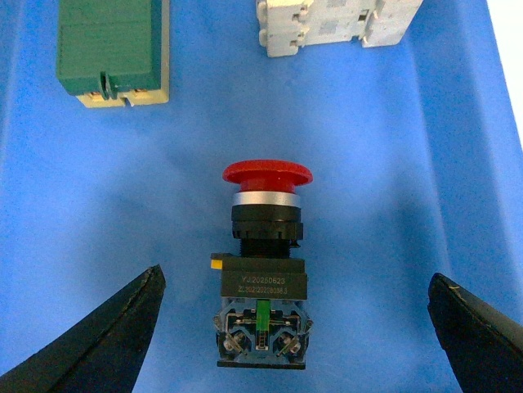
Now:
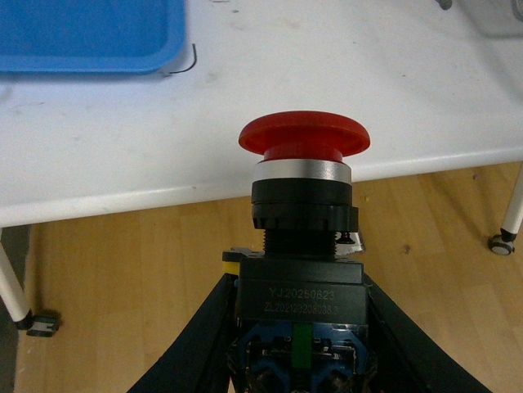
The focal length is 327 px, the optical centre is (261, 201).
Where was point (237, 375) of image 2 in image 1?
on the gripper
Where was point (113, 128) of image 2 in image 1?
out of view
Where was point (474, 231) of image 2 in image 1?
out of view
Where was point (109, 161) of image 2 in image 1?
out of view
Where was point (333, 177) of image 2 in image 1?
moved
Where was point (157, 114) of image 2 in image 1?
out of view
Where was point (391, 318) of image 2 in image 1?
on the gripper
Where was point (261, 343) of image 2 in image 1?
moved
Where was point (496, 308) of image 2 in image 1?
out of view
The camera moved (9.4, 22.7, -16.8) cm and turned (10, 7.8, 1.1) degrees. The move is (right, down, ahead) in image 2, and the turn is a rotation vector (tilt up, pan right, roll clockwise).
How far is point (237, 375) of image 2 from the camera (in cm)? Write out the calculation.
Same point in image 1: it moves with the camera, so can't triangulate
Depth ≈ 7.5 cm
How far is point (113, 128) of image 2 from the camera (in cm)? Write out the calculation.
Same point in image 1: out of view, so can't triangulate
Depth ≈ 26.6 cm
